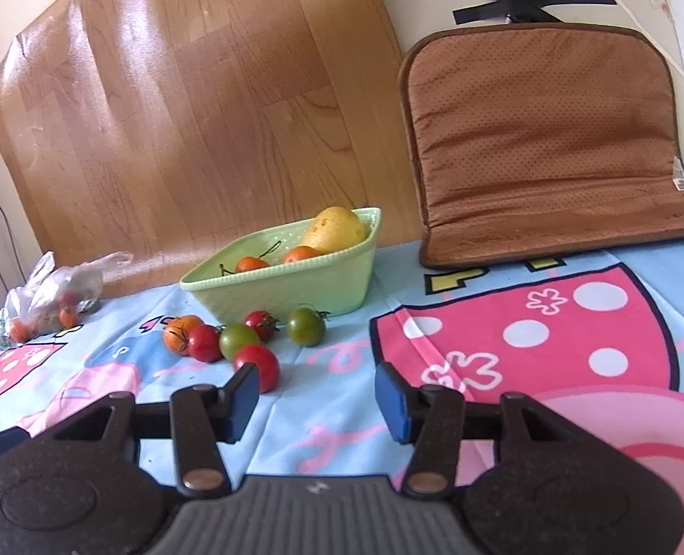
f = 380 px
Question: camera-to-spot at pixel <310, 270> minus camera-to-spot at pixel <477, 386>? Answer in mm.
Answer: 91 mm

Question: How far is the spot at pixel <148, 221> from where the picture was taken? Answer in mm.
Answer: 533 mm

Question: State how much farther from the camera the spot at pixel <404, 160> is than the spot at pixel <232, 357>. Answer in mm.
Answer: 184 mm

Question: Checking: how far is the spot at pixel <310, 270> from the spot at pixel <477, 386>? Answer in mm.
Answer: 143 mm

Question: I need to know which of the spot at pixel <511, 434> and the spot at pixel <541, 6> is farther from the camera.
Answer: the spot at pixel <541, 6>

